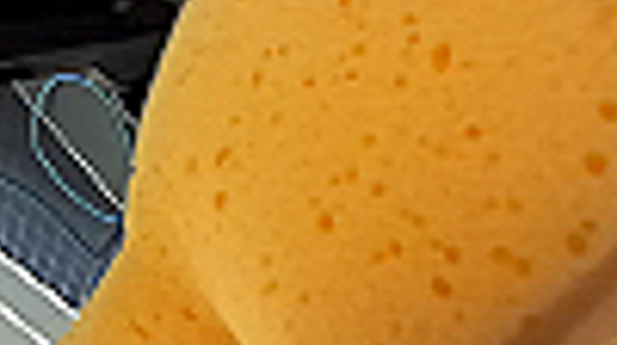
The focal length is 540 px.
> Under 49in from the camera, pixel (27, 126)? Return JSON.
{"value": true}
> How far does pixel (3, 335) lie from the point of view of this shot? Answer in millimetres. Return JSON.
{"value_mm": 1155}
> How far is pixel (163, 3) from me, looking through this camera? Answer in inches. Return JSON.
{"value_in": 14.4}
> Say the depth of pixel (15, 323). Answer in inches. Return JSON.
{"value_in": 46.9}
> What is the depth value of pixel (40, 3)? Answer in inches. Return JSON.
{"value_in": 12.4}
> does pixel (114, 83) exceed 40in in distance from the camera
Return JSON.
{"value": false}
